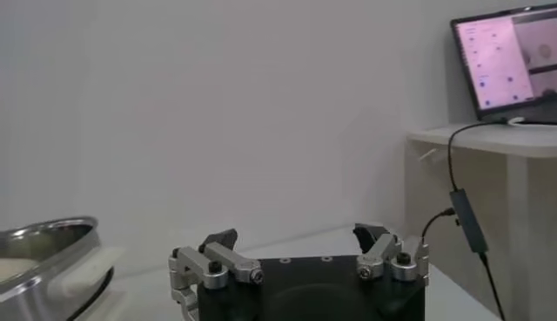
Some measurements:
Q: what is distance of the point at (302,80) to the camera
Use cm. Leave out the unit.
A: 72
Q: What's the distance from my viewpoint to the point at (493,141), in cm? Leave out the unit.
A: 54
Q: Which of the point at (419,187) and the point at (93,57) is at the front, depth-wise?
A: point at (93,57)
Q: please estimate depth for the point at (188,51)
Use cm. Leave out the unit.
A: 66
